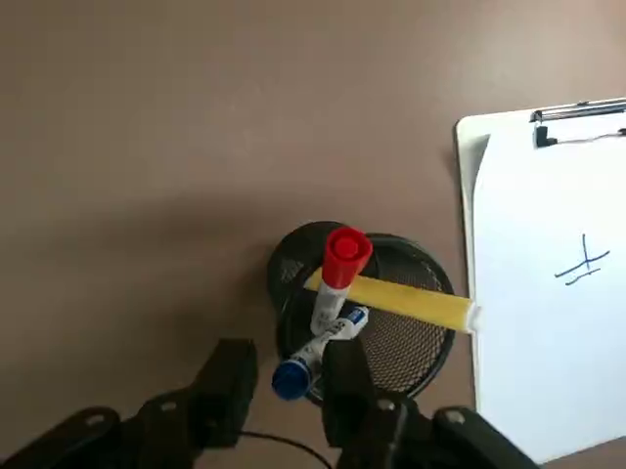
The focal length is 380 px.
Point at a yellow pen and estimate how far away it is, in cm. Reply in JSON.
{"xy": [401, 300], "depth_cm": 19.0}
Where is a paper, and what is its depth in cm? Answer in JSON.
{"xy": [548, 323], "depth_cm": 31.8}
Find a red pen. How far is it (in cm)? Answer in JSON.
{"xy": [337, 267], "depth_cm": 14.7}
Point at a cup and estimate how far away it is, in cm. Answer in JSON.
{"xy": [416, 337], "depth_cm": 20.8}
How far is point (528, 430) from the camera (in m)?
0.331
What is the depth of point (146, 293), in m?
0.245
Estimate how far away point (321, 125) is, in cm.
25.5
